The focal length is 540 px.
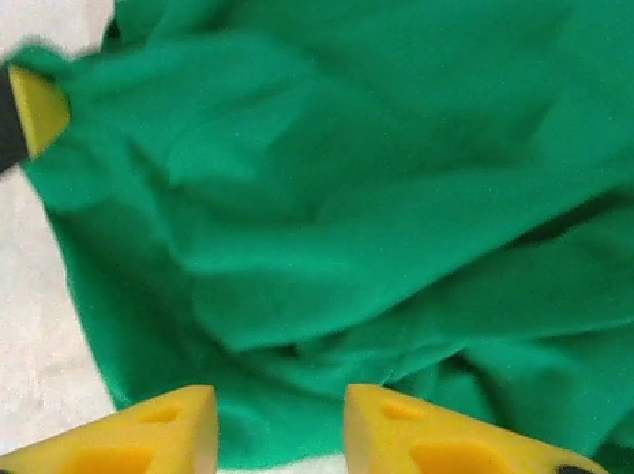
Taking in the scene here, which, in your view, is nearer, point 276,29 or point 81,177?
point 276,29

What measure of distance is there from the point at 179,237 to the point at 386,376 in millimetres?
88

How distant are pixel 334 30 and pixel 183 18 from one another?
0.228ft

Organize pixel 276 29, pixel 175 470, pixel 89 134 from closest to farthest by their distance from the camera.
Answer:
pixel 175 470 < pixel 276 29 < pixel 89 134

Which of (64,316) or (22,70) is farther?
(64,316)

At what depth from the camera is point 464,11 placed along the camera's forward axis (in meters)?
0.18

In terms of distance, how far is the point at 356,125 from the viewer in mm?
172

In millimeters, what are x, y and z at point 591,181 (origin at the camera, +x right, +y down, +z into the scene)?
(80, -16, 163)

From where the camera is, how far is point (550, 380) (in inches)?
6.69

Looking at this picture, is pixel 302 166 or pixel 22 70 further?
pixel 22 70

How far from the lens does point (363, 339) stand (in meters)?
0.17

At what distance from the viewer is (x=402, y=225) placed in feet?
0.53

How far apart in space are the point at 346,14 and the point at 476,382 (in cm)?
13.8

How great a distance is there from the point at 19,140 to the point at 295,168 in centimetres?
11.8

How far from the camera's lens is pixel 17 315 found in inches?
12.81

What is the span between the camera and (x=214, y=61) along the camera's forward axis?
0.19 m

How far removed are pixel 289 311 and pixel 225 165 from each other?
0.05m

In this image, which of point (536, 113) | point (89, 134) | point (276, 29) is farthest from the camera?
point (89, 134)

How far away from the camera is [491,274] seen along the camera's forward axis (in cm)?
16.8

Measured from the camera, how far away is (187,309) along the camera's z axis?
0.788 feet

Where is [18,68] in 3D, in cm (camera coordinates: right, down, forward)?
(-12.9, -7.3, 21.8)

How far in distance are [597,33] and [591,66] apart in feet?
0.04

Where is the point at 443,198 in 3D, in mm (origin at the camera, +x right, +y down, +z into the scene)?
(37, -12, 161)
